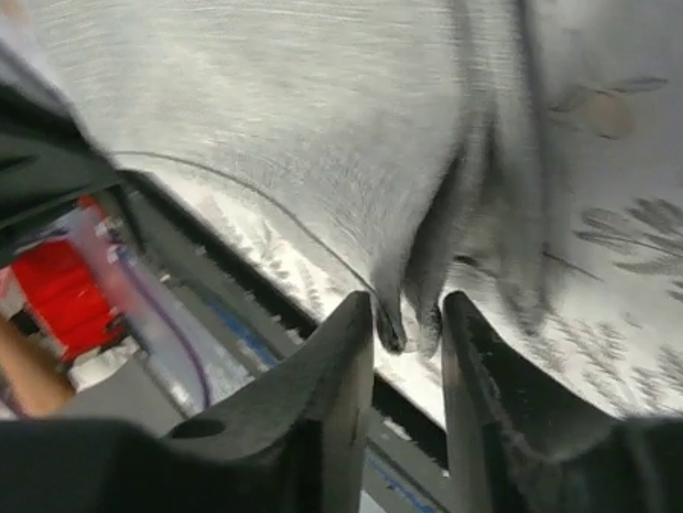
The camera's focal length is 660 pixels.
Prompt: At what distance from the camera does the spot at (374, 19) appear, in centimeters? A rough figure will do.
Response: It's 14cm away.

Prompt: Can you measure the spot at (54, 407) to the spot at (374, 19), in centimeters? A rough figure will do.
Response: It comes to 151cm.

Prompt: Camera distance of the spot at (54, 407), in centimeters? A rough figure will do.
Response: About 147cm.

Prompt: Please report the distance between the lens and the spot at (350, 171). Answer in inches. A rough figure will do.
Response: Roughly 7in from the viewpoint.

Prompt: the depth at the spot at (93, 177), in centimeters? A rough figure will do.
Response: 33cm, roughly.

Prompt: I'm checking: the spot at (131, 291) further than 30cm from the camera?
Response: Yes

